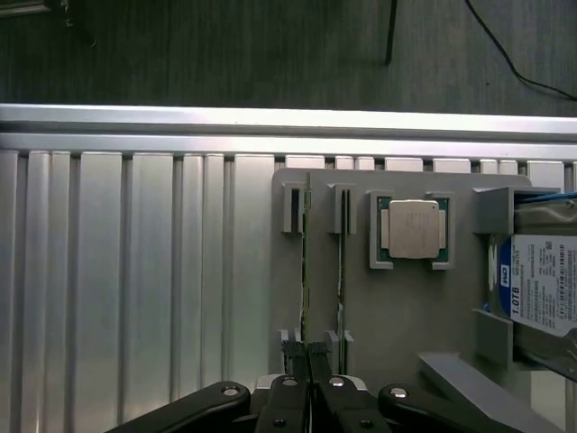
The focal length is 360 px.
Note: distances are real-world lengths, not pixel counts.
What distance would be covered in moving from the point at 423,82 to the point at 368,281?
109.3 cm

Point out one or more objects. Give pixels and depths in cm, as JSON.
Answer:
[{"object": "ribbed aluminium table", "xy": [127, 271], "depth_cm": 27.4}, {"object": "processor chip", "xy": [414, 228], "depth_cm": 26.0}, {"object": "blue-white label", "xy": [541, 284], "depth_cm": 21.7}, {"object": "grey holder plate", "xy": [406, 316], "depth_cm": 27.1}]

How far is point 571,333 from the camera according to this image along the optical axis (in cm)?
19.5

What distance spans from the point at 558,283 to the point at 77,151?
0.341 metres

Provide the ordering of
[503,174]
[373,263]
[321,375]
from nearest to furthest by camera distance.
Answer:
1. [321,375]
2. [373,263]
3. [503,174]

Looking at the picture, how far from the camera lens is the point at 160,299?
274 millimetres

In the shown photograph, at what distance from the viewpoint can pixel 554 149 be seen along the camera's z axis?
0.291 m

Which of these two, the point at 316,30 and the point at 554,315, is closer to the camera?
the point at 554,315

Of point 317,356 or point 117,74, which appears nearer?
point 317,356

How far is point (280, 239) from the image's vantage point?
10.67 inches

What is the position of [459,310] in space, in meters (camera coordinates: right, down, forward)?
(0.133, 0.070, 0.274)

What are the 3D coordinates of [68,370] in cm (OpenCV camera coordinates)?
(-16.8, 11.5, 26.9)

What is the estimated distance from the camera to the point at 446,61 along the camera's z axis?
1171mm

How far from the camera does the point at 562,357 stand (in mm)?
201

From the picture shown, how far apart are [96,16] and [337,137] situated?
118.4cm

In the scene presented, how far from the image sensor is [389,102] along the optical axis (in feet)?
3.778

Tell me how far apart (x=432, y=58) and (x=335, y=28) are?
1.099 feet

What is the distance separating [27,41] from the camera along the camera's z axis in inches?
42.91
